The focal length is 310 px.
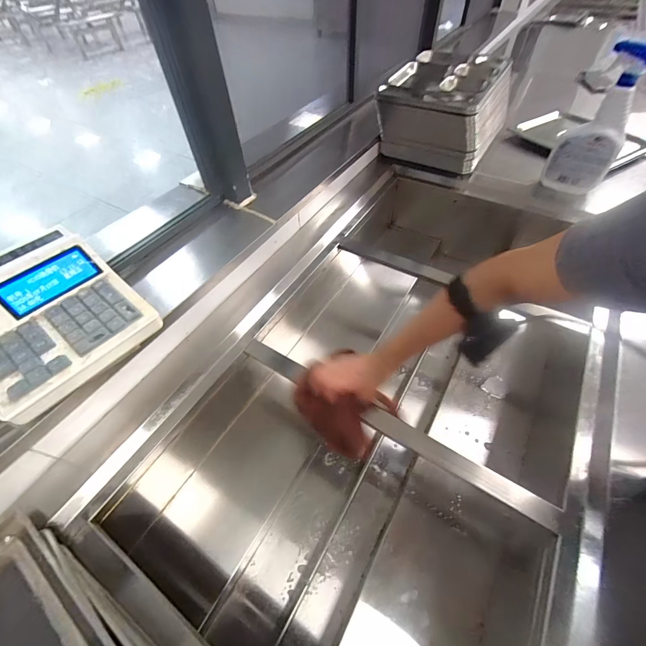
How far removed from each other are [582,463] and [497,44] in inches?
95.01

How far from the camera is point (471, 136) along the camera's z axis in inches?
30.00

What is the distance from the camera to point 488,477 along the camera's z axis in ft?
1.364

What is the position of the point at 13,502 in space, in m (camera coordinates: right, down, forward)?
(-0.404, 0.235, 0.402)

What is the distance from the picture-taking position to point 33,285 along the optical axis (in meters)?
0.422

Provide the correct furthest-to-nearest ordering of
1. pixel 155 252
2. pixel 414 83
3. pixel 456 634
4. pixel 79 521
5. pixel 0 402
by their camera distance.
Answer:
1. pixel 414 83
2. pixel 155 252
3. pixel 456 634
4. pixel 79 521
5. pixel 0 402

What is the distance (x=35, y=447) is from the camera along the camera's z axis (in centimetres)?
41.4

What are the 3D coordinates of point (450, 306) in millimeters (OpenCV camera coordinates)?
(176, -22, 424)

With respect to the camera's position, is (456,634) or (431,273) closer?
(456,634)

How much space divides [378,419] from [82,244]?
0.504 meters

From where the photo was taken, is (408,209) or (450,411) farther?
(408,209)

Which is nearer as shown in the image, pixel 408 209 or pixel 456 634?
pixel 456 634

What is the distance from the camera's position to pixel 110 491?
1.391 feet

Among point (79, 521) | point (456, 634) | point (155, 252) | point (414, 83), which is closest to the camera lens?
point (79, 521)

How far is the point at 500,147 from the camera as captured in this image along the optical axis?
3.116 feet

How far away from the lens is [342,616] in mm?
501

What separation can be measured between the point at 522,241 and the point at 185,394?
91.1 centimetres

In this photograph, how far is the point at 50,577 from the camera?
340 mm

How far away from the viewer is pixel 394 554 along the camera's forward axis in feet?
1.624

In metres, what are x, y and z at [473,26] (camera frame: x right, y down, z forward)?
(0.853, -1.681, 1.748)

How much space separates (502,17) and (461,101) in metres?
1.908

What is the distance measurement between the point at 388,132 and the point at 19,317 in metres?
0.921

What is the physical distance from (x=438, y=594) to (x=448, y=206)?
899 mm
